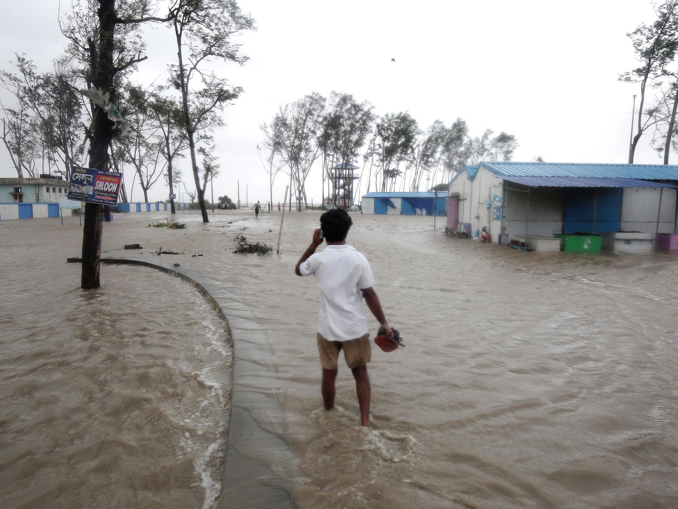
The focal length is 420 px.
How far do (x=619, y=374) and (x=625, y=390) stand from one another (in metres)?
0.39

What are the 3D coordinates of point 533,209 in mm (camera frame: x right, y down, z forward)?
(8071, -1887, 17405)

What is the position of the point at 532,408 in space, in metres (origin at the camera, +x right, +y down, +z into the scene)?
(1.58, 1.25, 3.41)

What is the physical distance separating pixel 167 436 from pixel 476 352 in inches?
127

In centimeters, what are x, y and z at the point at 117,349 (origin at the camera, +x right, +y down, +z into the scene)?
(-231, 99, 452)

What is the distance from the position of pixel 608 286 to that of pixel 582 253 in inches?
260

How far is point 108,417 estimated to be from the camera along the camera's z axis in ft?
10.4

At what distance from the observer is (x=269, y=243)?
16048 mm

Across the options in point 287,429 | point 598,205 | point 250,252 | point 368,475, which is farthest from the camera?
point 598,205

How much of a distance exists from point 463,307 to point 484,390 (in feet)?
10.7

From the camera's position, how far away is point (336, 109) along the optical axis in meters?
55.3

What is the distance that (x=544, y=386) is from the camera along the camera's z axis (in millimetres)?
3843

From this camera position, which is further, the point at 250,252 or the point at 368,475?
the point at 250,252

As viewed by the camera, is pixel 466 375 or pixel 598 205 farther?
pixel 598 205

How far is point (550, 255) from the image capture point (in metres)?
14.0

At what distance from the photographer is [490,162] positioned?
62.2ft

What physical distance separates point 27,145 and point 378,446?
192 feet

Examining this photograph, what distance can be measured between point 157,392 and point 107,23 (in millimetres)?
6268

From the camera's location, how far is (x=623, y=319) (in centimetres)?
622

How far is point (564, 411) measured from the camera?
11.0ft

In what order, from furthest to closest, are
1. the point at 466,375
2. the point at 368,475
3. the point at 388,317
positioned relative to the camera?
the point at 388,317 → the point at 466,375 → the point at 368,475

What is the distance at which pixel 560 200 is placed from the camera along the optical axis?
17.6 meters

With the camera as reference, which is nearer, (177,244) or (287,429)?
(287,429)
